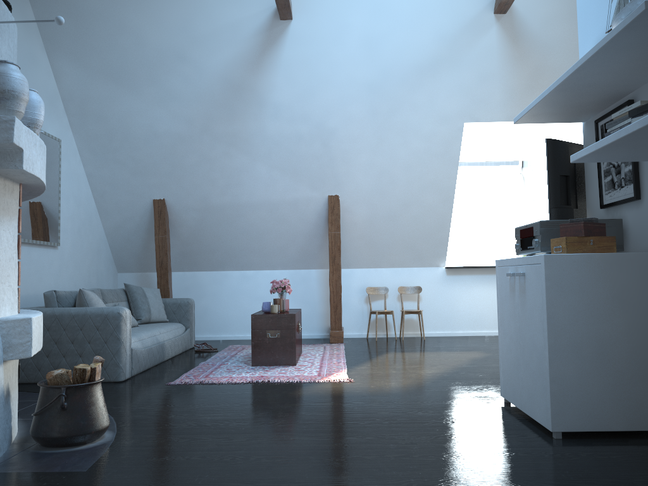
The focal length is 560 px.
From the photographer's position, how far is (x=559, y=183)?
3.72m

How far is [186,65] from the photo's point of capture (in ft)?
20.0

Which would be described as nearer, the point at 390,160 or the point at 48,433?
the point at 48,433

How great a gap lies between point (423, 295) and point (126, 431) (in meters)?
5.28

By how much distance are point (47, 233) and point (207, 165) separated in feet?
6.41

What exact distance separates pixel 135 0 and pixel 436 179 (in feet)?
12.8

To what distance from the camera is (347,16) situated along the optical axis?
5769 millimetres

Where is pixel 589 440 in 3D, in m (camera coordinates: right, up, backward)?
(1.31, -0.97, -2.77)

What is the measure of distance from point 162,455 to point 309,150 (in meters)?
4.61

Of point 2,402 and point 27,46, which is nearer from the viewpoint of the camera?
point 2,402

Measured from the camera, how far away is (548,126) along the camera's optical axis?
22.0ft

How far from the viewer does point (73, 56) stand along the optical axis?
6030 millimetres

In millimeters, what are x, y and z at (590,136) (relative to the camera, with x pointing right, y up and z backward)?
(1737, 696, -3663)

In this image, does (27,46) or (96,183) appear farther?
(96,183)

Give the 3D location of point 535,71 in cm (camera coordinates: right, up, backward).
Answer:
(230, 186, -611)

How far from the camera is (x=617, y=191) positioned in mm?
3292

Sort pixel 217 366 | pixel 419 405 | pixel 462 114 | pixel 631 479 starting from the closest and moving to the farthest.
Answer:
pixel 631 479 → pixel 419 405 → pixel 217 366 → pixel 462 114

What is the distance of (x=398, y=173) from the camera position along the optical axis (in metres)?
6.88

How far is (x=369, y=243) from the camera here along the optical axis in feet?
24.7

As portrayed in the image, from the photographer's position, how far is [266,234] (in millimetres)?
7448

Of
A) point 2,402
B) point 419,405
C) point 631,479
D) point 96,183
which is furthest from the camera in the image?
point 96,183

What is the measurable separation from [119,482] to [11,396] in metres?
1.00

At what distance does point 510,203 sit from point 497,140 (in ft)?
57.7
